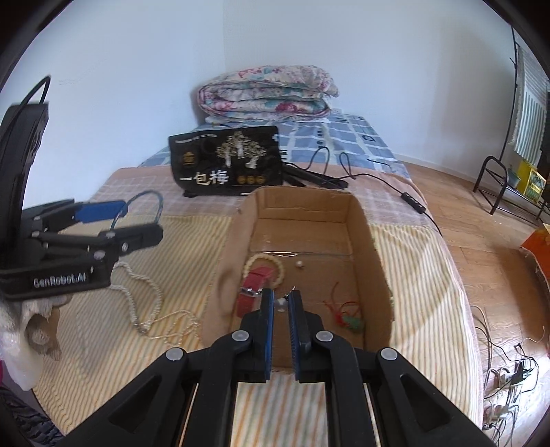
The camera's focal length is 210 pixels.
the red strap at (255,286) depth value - 20.1 cm.
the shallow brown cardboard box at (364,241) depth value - 26.4 cm.
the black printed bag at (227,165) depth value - 39.5 cm.
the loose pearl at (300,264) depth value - 28.9 cm.
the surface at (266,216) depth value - 36.4 cm.
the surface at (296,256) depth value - 30.3 cm.
